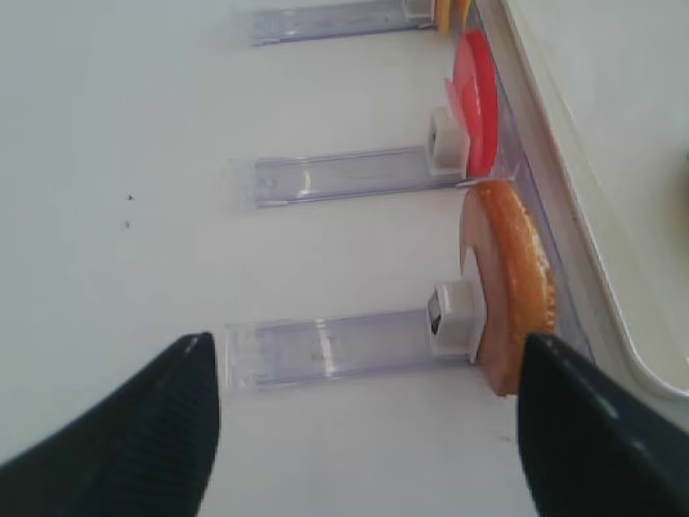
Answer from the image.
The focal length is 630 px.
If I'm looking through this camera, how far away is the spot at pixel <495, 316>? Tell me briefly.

Its depth is about 26.5 cm.

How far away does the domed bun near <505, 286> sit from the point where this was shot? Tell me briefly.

It's about 24.9 cm away.

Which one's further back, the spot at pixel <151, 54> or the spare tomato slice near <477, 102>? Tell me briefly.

The spot at pixel <151, 54> sits farther back.

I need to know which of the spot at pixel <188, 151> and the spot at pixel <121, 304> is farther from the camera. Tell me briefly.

The spot at pixel <188, 151>, by depth.

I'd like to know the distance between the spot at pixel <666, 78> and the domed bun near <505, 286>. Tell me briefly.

Around 26.8 cm, point to point.

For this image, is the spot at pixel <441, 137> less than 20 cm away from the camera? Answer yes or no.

No

